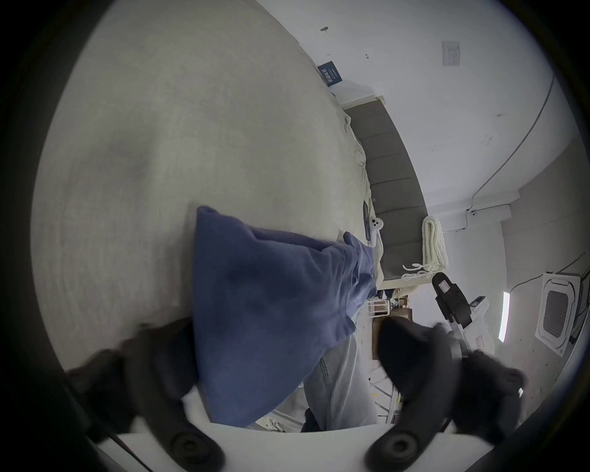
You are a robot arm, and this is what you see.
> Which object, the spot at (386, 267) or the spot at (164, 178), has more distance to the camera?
The spot at (386, 267).
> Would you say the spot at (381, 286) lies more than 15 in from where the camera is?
Yes.
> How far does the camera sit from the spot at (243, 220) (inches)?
5.0 in.
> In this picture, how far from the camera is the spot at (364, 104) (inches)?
34.9 in.
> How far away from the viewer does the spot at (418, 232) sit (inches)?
26.6 in.
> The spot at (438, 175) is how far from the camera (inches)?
79.3 in.
